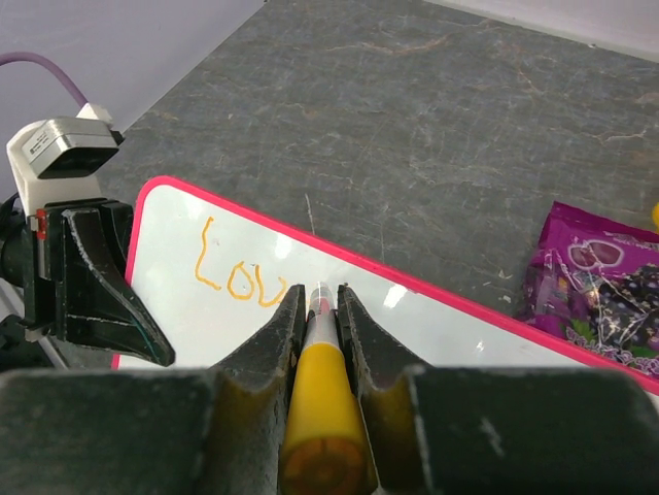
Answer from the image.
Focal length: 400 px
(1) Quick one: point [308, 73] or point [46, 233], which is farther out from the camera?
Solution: point [308, 73]
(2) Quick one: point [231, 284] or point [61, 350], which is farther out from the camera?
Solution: point [61, 350]
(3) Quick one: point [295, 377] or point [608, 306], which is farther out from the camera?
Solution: point [608, 306]
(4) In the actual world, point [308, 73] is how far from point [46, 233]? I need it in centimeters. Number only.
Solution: 45.1
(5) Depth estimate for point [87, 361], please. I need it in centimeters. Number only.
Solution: 46.3
